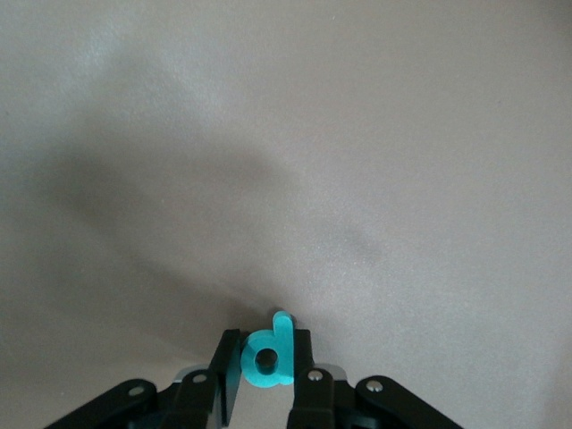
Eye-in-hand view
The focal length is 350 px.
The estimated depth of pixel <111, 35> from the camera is 14.4 cm.
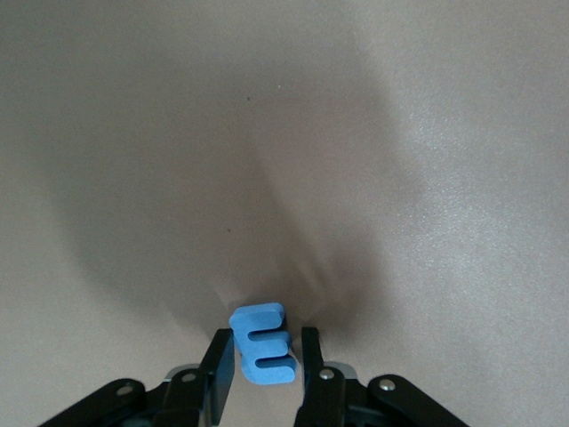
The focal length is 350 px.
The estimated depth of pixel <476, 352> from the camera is 14.5 cm.
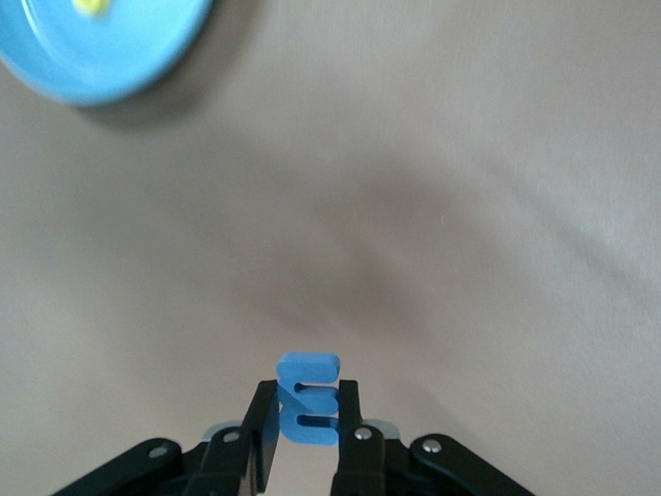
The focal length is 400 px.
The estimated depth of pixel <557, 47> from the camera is 18.5 cm.
